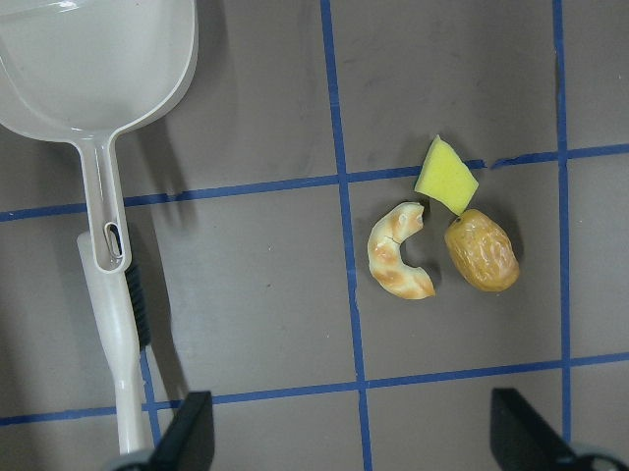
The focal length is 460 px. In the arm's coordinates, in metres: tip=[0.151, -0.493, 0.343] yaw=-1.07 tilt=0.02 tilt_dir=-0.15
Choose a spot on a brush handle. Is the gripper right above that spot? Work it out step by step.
Brush handle: pixel (108, 288)
Spot straight below the gripper: (326, 262)
Gap right in the picture ≈ -0.215 m
Gap up in the picture ≈ -0.013 m
Picture right, in the arm's axes = (cos(yaw), sin(yaw)) = (cos(-1.07), sin(-1.07)) = (0.480, -0.877)
Picture up, in the arm's axes = (-sin(yaw), cos(yaw)) = (0.877, 0.480)
Move = gap right · picture right + gap up · picture up = -0.215 · (0.480, -0.877) + (-0.013) · (0.877, 0.480) = (-0.115, 0.182) m
New position = tip + move = (0.151, -0.493) + (-0.115, 0.182) = (0.036, -0.311) m
Length of the move = √((-0.115)² + 0.182²) = 0.215 m
Lined up (within 0.02 m)? 0.215 ≥ 0.02, so no
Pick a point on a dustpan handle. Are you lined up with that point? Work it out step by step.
Dustpan handle: pixel (101, 179)
Spot straight below the gripper: (326, 262)
Gap right in the picture ≈ -0.205 m
Gap up in the picture ≈ 0.093 m
Picture right, in the arm's axes = (cos(yaw), sin(yaw)) = (cos(-1.07), sin(-1.07)) = (0.480, -0.877)
Picture up, in the arm's axes = (-sin(yaw), cos(yaw)) = (0.877, 0.480)
Move = gap right · picture right + gap up · picture up = -0.205 · (0.480, -0.877) + 0.093 · (0.877, 0.480) = (-0.017, 0.224) m
New position = tip + move = (0.151, -0.493) + (-0.017, 0.224) = (0.134, -0.269) m
Length of the move = √((-0.017)² + 0.224²) = 0.225 m
Lined up (within 0.02 m)? 0.225 ≥ 0.02, so no
